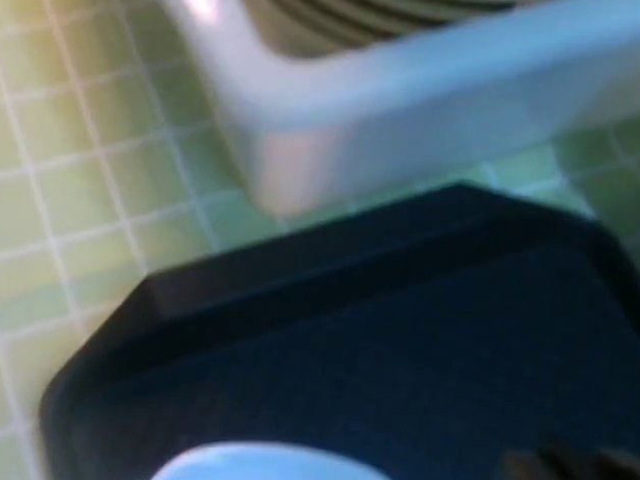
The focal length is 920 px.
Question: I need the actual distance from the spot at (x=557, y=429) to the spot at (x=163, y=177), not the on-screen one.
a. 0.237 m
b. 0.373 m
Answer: a

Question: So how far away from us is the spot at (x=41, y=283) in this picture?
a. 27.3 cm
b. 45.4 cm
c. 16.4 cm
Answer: b

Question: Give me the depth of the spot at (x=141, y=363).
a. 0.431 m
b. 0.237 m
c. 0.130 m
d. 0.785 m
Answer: a

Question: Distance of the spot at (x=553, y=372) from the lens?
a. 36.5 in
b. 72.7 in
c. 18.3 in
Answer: c

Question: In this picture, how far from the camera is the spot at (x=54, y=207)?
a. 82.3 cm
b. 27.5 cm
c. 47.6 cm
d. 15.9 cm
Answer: c

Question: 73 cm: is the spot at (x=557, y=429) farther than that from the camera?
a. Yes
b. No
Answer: b

